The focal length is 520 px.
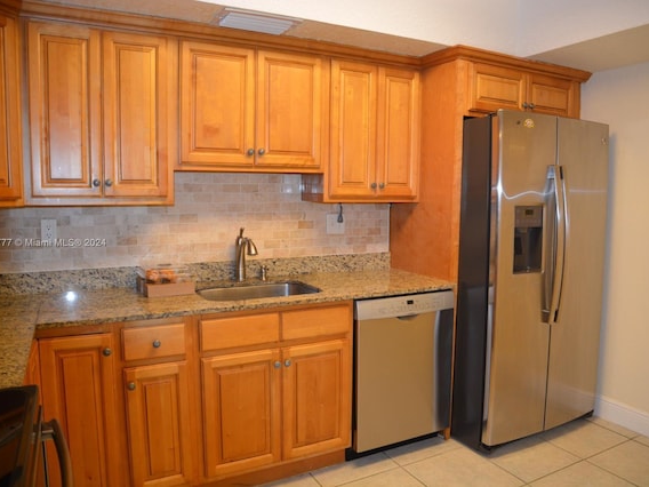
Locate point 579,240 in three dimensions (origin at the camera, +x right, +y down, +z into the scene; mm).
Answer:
(1412, -16, 2858)

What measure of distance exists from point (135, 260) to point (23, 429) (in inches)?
62.7

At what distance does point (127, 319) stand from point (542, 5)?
259 cm

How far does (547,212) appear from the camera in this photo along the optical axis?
2.71 meters

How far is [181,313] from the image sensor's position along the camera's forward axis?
2163 mm

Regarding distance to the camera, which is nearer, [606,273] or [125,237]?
[125,237]

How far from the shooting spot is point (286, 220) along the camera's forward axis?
119 inches

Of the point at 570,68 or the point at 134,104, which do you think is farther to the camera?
the point at 570,68

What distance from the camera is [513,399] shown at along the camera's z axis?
108 inches

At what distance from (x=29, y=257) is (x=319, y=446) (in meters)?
1.66

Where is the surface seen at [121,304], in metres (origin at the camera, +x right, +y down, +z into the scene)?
(-0.88, 0.27, 2.25)

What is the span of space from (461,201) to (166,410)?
178cm

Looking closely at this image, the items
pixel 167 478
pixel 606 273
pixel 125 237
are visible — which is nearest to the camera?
pixel 167 478

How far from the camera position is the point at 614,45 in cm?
262

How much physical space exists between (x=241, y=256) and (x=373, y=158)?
899mm

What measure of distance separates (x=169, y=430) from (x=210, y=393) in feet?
0.73

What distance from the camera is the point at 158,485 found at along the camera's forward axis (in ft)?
7.25

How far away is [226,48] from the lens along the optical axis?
2431 mm

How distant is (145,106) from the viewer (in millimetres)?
2308

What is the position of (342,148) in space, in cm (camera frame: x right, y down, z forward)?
(9, -51, 276)

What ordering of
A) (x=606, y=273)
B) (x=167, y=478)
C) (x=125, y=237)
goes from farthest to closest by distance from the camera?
(x=606, y=273)
(x=125, y=237)
(x=167, y=478)

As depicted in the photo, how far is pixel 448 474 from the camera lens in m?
2.56
